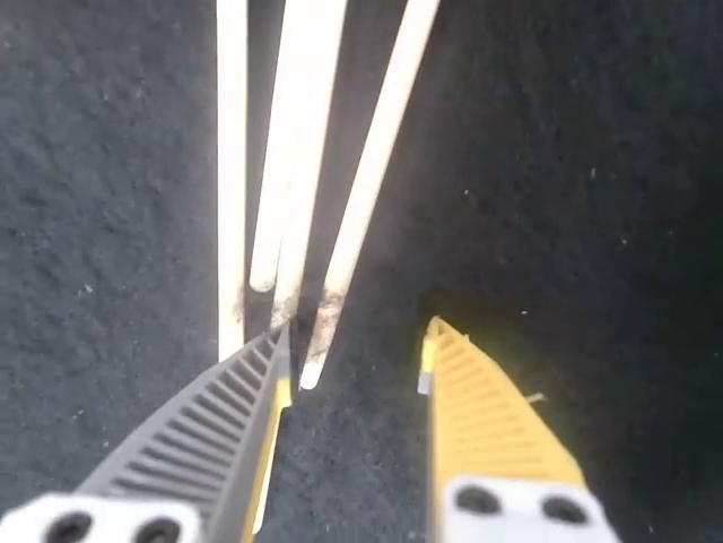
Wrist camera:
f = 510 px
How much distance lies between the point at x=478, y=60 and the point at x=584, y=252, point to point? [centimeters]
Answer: Around 4.9 centimeters.
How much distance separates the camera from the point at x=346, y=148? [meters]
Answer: Around 0.118 meters.
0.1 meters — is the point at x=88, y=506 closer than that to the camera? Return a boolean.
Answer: True
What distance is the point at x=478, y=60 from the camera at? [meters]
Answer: Around 0.111 meters.
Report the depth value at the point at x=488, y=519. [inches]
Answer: Around 2.9 inches.
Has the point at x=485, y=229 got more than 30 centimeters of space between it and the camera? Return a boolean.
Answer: False
